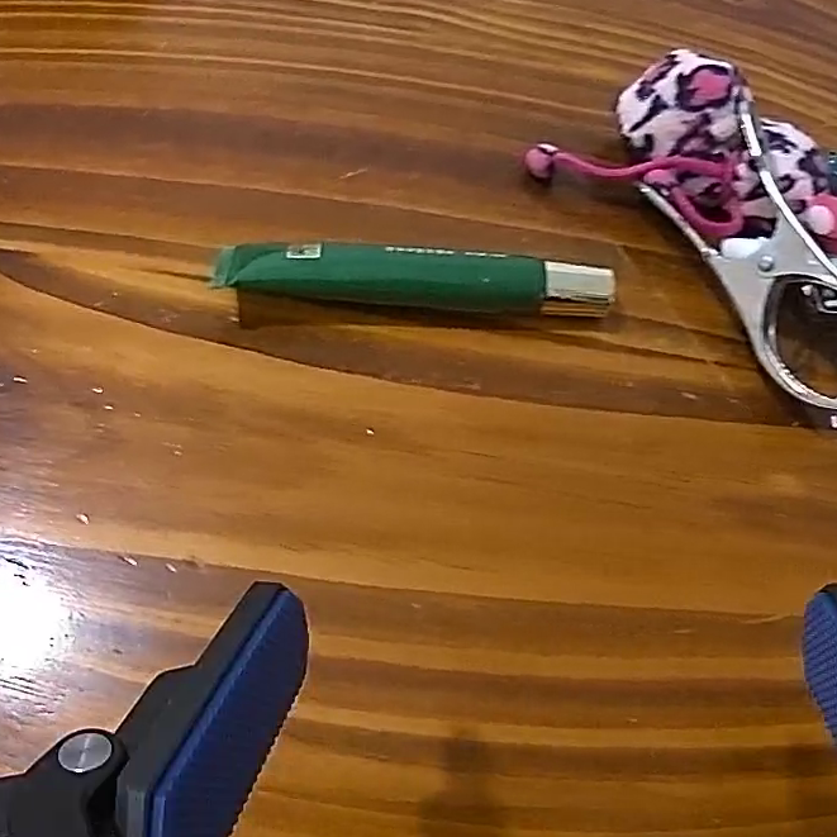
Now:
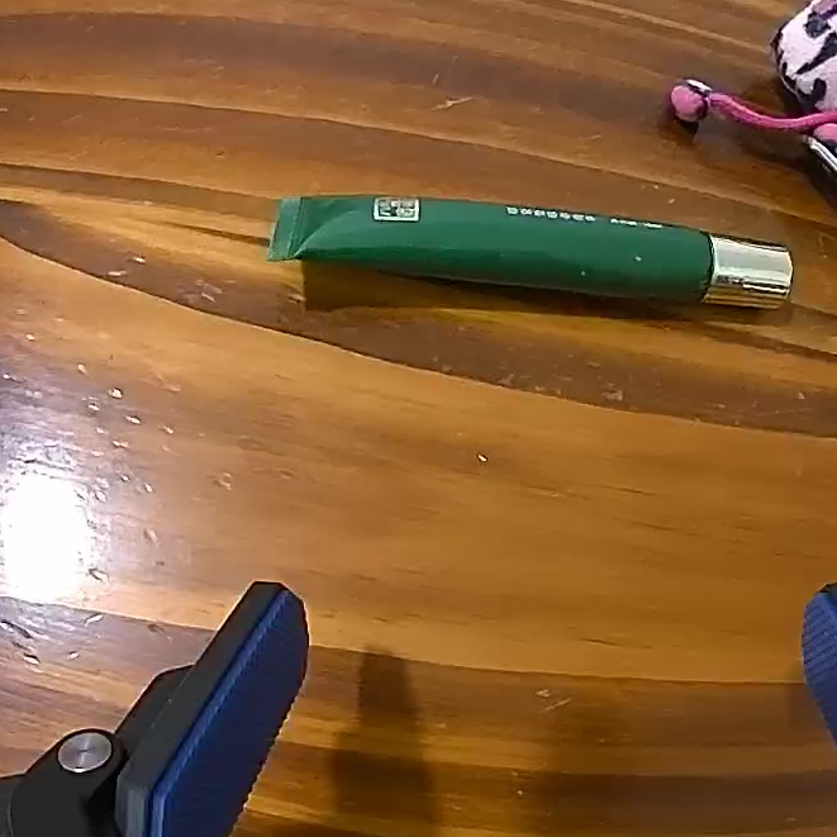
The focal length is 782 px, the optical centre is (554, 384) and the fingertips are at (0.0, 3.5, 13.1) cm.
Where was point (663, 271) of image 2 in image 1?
[505, 289]
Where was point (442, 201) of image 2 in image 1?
[339, 245]
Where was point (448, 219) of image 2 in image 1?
[342, 257]
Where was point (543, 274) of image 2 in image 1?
[413, 295]
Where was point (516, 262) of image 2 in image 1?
[392, 287]
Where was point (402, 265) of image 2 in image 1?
[306, 291]
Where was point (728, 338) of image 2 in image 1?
[568, 342]
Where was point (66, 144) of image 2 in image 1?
[55, 209]
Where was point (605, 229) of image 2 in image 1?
[462, 260]
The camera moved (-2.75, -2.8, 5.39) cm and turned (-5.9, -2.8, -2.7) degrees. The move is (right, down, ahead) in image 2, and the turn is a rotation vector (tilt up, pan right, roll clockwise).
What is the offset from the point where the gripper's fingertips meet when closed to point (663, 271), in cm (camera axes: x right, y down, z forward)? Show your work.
In image 1: (505, 289)
Lens distortion: small
With the camera's turn undone = (505, 289) rotated by (5.9, 2.8, 2.7) degrees = (549, 205)
Disparity in x = 549 - 663 = -114 px
Pixels from centre = 549 - 554 = -5 px
Depth = (focal length × move right - pixels from centre × move ahead) / disparity = (782 × (-2.75) - (-5) × 5.39) / (-114) = (-2150.5 - (-26.95)) / (-114) = -2123.55 / (-114) = 18.6 cm
Right of the camera = (x - centre x) × depth / focal length = (663 - 554) × 18.6 / 782 = 2.6 cm
Down from the camera = (y - centre y) × depth / focal length = (271 - 384) × 18.6 / 782 = -2.7 cm
From the fingertips = (right, down, depth) - fingertips = (2.6, -2.7, 18.6) - (0.0, 3.5, 13.1) = (2.6, -6.2, 5.5) cm
If I closed now, would that point be between the fingertips? no
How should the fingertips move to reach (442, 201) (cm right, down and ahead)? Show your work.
In image 1: (339, 245)
Lens distortion: too large to triangulate
Depth by eye ≈ 17.4 cm
Right of the camera ≈ -2.6 cm
Down from the camera ≈ -4.2 cm
From the fingertips = (right, down, depth) - fingertips = (-2.6, -4.2, 17.4) - (0.0, 3.5, 13.1) = (-2.6, -7.7, 4.3) cm
If I closed now, would that point be between the fingertips? no
